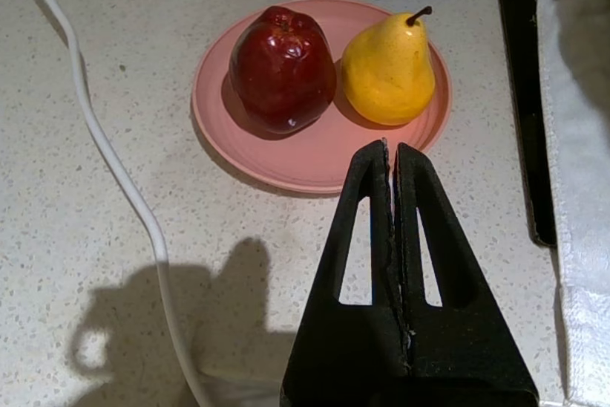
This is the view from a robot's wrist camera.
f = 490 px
Q1. Which direction in the image, down or up, should the pink plate at (298, 163) be moved toward the yellow pear?
A1. up

Q2. Is the yellow pear too wide to fit between gripper fingers opened all the way to 0.04 metres? Write 1 for yes and 0 for no.
A2. 1

